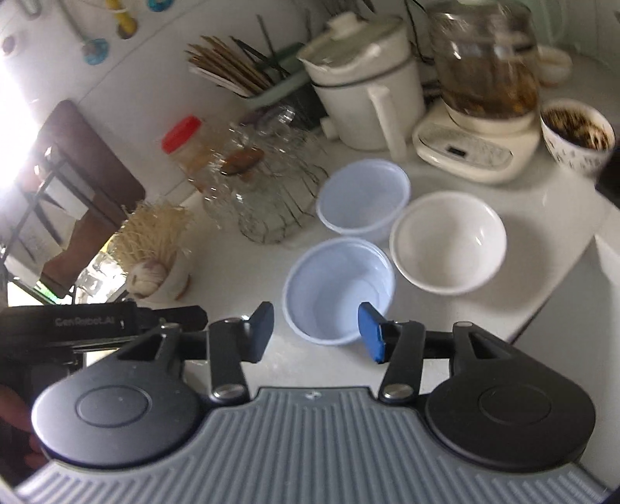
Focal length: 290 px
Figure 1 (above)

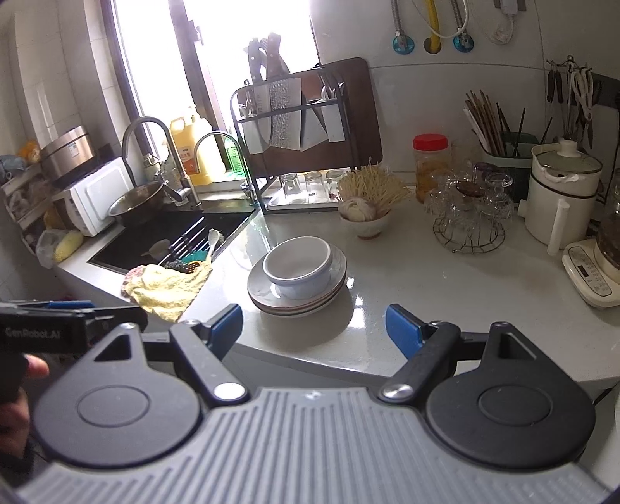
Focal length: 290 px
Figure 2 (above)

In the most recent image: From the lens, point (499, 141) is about five hundred sixty-four millimetres away.
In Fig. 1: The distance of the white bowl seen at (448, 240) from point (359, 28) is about three hundred twenty-two millimetres.
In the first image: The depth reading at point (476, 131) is three hundred thirty-seven millimetres.
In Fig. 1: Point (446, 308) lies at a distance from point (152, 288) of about three hundred ninety-four millimetres.
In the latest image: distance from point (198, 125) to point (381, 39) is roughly seven hundred forty-six millimetres
